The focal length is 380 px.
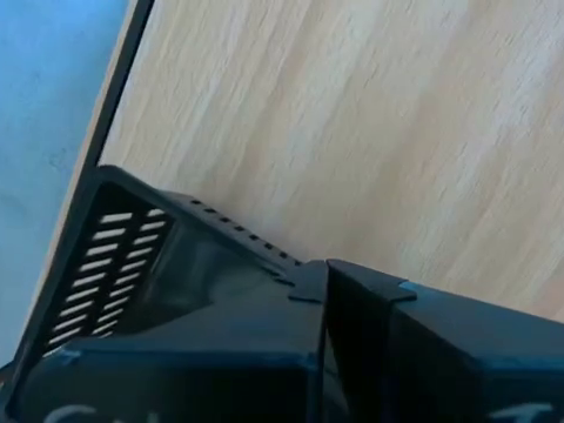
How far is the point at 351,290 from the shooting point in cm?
8.0

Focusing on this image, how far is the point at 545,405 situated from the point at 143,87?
10.01 inches

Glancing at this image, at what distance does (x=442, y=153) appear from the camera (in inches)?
8.51

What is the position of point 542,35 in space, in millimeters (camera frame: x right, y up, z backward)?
(140, 94, -200)

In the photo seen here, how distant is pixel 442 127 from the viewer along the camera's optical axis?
21.5 cm

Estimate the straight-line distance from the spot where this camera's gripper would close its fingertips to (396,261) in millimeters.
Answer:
132

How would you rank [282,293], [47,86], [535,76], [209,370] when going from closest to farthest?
[209,370] → [282,293] → [535,76] → [47,86]

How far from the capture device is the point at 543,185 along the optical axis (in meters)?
0.209

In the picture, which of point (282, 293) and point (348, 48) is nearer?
point (282, 293)

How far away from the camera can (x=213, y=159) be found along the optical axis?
238 millimetres

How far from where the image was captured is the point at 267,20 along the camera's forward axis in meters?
0.224

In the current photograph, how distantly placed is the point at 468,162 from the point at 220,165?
0.480 feet

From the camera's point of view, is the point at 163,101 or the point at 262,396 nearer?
the point at 262,396

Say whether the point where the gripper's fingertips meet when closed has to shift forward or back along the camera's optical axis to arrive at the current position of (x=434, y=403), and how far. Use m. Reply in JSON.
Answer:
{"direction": "back", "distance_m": 0.064}

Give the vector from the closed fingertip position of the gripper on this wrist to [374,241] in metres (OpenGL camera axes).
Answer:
(0.043, 0.002, -0.120)

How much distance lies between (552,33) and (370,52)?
0.314 feet

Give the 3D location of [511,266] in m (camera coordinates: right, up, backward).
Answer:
(0.134, -0.032, -0.218)

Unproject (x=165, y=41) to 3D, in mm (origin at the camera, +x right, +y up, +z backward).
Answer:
(-72, 104, -235)

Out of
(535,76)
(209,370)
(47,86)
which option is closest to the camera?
(209,370)

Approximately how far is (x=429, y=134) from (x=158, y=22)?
17.7 cm

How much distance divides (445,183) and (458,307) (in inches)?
6.95

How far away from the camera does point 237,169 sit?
0.237 meters

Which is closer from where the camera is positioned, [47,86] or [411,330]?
[411,330]

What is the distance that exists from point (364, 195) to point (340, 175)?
19mm

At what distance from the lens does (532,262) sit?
215mm

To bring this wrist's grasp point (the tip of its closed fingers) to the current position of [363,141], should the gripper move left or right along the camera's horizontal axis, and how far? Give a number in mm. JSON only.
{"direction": "right", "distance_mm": 36}

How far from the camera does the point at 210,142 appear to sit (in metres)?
0.237
